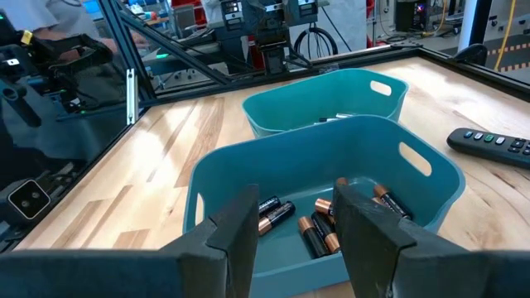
[request] Is the blue bin @ (349, 91) leftwards compared to the claw? Return a boolean.
[reply] False
[request] What's the along-axis gap between the gripper tips and the blue bin @ (349, 91)? I need it in centimeters.
[reply] 33.1 centimeters.
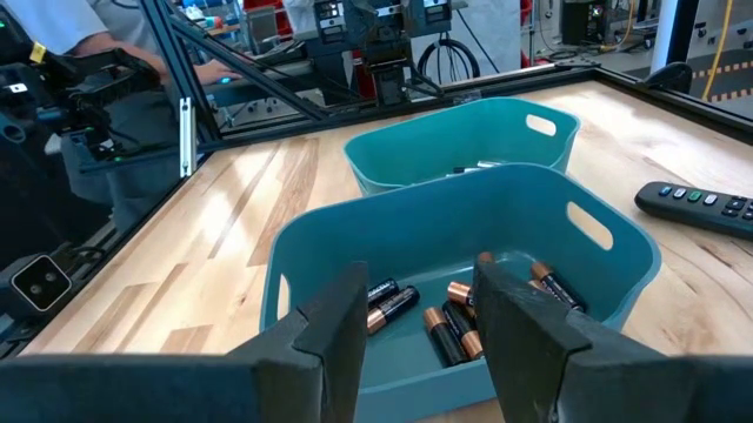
[request] What's the along-axis gap between the gripper tips and the blue bin @ (417, 229)? I need it in centimeters.
[reply] 18.1 centimeters.
